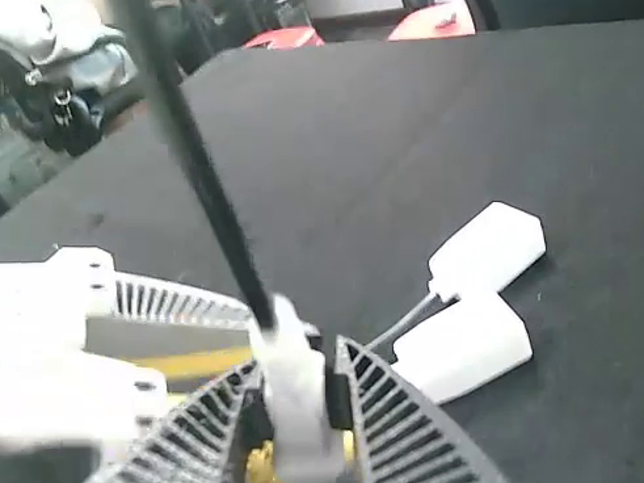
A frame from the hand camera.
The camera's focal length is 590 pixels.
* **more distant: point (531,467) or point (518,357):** Point (518,357)
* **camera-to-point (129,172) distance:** 0.510 m
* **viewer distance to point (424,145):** 0.362 m
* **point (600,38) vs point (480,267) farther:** Point (600,38)
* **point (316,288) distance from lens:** 0.307 m
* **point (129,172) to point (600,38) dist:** 0.369 m
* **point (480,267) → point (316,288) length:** 0.087 m
